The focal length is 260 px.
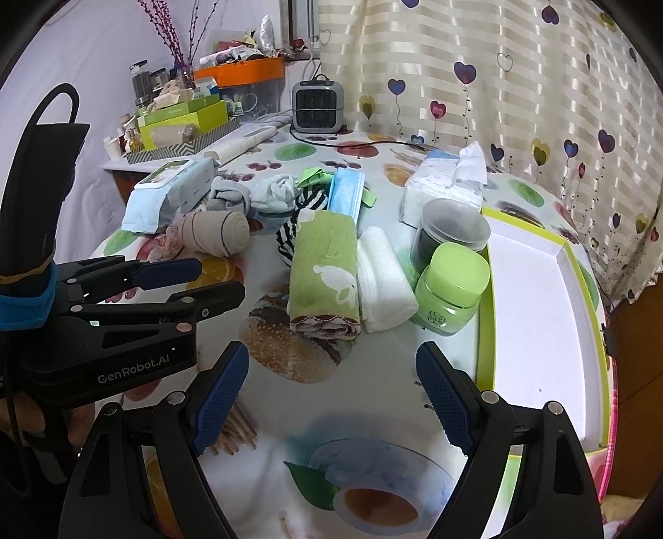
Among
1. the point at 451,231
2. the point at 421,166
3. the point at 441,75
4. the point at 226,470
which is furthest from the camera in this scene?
the point at 441,75

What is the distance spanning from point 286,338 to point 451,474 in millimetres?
168

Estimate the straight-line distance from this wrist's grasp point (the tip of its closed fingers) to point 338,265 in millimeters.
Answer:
84

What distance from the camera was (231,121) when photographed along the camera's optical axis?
617 millimetres

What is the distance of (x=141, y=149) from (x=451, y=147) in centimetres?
96.2

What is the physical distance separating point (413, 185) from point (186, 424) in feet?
0.911

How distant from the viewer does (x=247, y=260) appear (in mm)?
259

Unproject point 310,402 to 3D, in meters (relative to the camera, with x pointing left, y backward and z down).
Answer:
(0.014, -0.165, 0.088)

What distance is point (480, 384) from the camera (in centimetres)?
15.6

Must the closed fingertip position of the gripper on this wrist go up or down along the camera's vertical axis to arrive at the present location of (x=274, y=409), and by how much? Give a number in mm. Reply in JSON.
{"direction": "down", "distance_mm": 56}

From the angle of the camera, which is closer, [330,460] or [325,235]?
[330,460]

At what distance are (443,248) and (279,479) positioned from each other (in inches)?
8.01

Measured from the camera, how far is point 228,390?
87mm

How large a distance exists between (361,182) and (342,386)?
0.202 metres

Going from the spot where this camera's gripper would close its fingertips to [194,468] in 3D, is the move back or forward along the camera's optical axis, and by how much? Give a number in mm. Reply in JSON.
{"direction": "back", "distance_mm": 85}

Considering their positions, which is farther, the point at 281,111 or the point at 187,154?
the point at 281,111

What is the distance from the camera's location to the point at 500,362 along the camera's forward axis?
17.6cm

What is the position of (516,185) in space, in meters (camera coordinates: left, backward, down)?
(-0.392, -0.402, -0.195)

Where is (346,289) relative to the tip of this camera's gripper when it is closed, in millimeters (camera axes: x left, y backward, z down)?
(-11, -62, -28)

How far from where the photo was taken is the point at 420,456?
135mm

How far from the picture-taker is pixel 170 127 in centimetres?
46.7

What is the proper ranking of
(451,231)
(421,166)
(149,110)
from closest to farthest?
(451,231), (421,166), (149,110)

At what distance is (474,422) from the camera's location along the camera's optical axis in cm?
6.2

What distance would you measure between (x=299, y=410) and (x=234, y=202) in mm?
237

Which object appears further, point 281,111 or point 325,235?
point 281,111

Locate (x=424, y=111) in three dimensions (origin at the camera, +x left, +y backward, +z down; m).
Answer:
(-0.246, -0.529, -0.435)

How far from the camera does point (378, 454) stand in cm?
13.9
